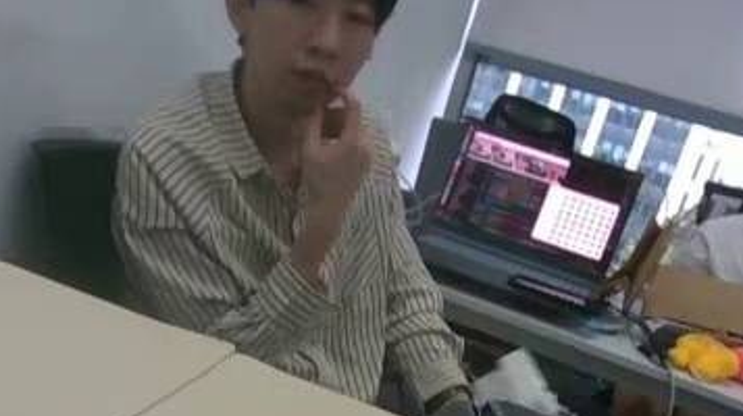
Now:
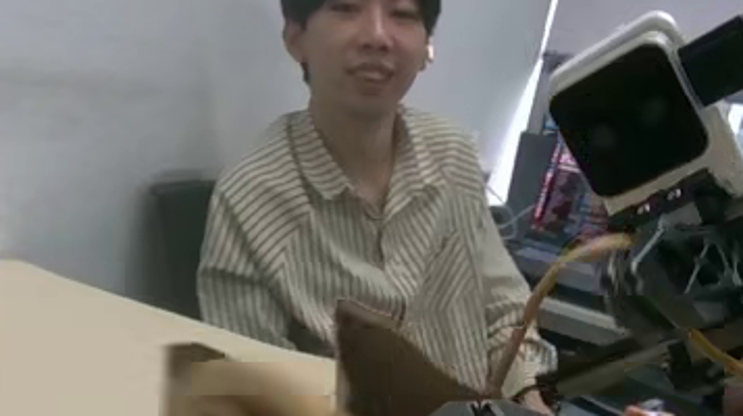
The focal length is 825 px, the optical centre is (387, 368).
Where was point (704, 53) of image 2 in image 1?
moved
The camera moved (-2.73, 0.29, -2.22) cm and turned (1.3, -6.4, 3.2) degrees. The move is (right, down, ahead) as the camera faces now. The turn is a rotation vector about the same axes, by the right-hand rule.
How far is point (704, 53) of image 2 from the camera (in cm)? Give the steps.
Match in image 1: it moved, so can't triangulate
Estimated depth ≈ 25.3 cm
